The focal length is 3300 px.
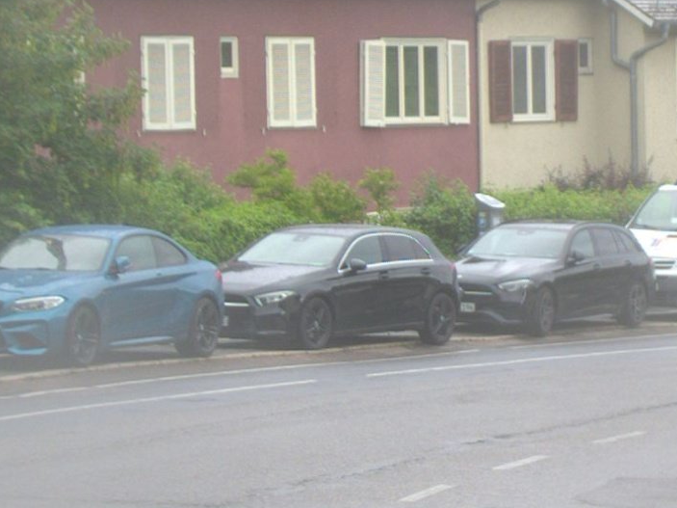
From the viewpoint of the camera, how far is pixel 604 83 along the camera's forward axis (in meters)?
59.9

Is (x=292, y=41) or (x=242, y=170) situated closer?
(x=242, y=170)

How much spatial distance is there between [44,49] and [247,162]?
1363 centimetres

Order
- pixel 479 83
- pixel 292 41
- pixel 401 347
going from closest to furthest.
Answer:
pixel 401 347 → pixel 292 41 → pixel 479 83

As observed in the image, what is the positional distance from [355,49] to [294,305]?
17.8 meters

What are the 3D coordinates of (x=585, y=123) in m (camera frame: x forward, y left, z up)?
(59.62, -4.47, 2.33)

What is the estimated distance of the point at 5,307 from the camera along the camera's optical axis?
3174 centimetres

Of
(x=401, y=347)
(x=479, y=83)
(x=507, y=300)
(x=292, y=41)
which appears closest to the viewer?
(x=401, y=347)

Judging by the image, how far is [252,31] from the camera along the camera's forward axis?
53.4 m

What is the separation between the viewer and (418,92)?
5629cm

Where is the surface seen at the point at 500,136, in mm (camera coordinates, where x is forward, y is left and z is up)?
(58053, -2836, 2050)

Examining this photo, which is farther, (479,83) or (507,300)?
(479,83)

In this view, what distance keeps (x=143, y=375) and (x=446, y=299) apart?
7.11 meters

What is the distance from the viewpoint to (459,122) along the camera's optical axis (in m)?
57.3

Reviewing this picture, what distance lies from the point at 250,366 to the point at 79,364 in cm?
226

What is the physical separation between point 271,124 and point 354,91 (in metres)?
2.05

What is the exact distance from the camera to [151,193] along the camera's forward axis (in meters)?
40.5

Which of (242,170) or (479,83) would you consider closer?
(242,170)

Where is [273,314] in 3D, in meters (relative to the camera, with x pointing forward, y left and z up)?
(37.96, 0.74, -0.70)

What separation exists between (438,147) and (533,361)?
62.5 feet

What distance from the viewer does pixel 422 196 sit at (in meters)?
47.8

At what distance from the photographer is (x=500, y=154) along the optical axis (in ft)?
190

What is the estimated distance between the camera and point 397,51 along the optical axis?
183 feet
